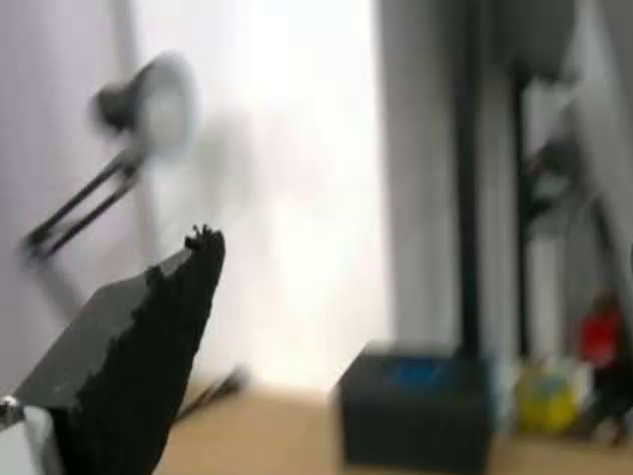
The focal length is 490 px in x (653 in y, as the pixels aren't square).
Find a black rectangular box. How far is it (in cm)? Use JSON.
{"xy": [416, 410], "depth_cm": 63.1}
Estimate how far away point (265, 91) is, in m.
0.846
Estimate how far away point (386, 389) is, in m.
0.663
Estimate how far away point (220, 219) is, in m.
0.925
